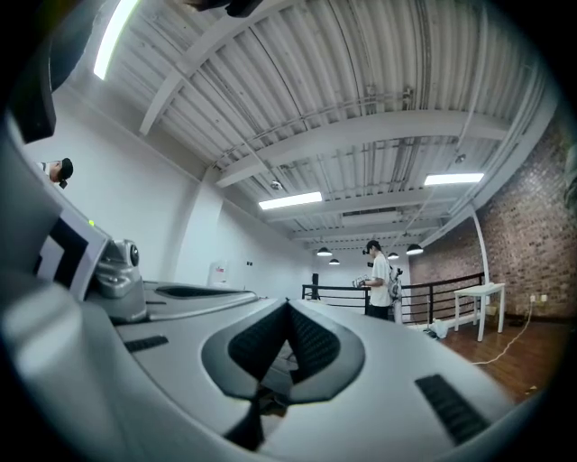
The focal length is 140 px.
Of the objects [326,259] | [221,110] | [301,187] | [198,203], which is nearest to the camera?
[221,110]

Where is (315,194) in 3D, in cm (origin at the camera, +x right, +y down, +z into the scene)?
(44.8, -57.1, 212.2)

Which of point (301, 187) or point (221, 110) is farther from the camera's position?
point (301, 187)

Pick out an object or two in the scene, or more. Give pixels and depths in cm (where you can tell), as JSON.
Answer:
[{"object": "black railing", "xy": [334, 291]}, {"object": "standing person", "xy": [381, 282], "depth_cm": 145.0}]

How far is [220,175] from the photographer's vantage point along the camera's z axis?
94.82 inches

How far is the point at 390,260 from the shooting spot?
438.1 centimetres

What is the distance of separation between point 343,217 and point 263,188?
2.138 meters

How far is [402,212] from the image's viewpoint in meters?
3.049

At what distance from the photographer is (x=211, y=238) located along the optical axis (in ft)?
7.496

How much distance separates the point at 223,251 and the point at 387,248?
5582 millimetres

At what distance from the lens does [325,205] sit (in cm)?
331.2

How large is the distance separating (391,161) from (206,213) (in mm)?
3434

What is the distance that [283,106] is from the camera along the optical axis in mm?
1362

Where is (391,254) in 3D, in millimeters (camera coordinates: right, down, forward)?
(3925, 943, 4394)

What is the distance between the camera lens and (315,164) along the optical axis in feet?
7.451

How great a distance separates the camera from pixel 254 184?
291.6cm

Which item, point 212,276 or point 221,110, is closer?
point 221,110

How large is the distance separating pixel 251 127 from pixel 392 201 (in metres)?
3.144
